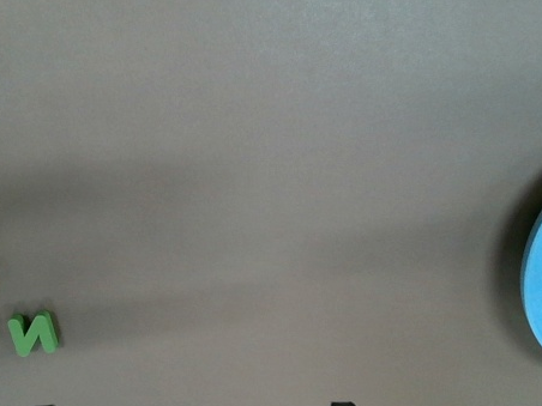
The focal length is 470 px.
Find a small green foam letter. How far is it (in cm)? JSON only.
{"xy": [42, 331], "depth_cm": 34.1}
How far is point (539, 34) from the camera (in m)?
0.294
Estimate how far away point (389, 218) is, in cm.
32.8
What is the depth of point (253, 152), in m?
0.312
